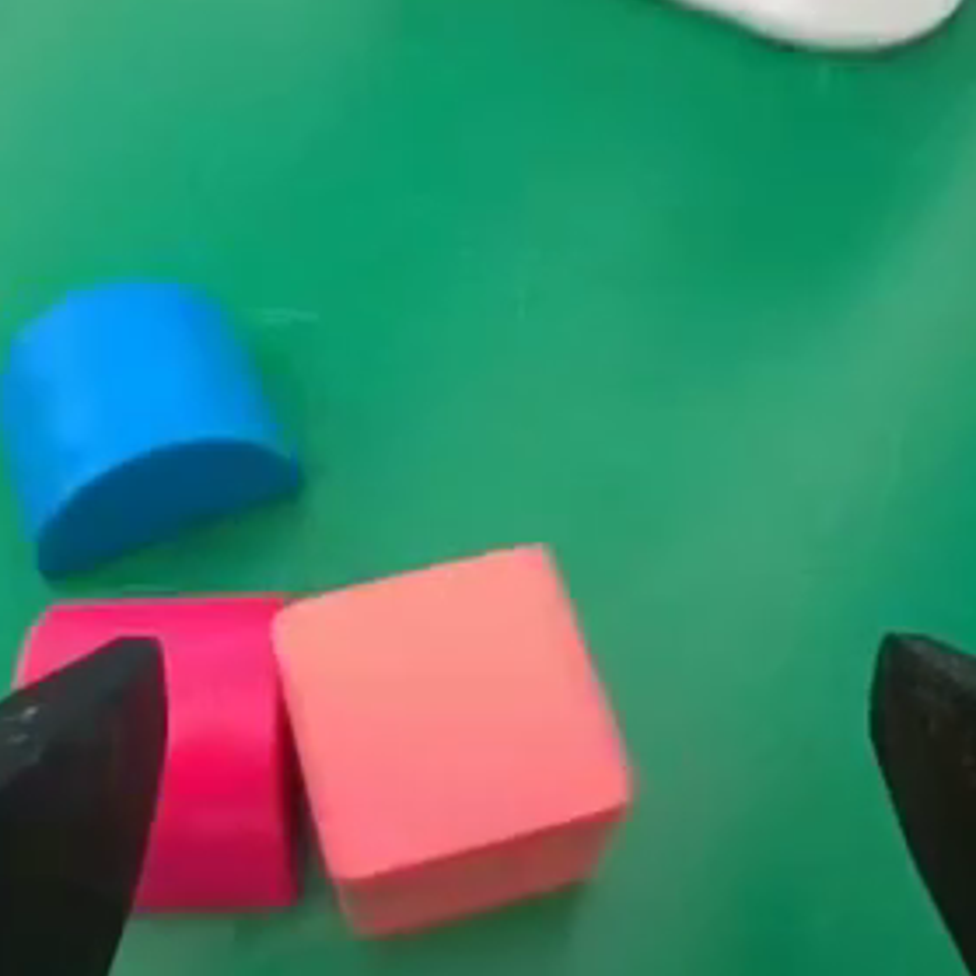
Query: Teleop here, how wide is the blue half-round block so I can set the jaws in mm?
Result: around 35 mm
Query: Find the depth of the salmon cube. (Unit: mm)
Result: around 107 mm
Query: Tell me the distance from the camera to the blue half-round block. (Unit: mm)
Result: around 142 mm
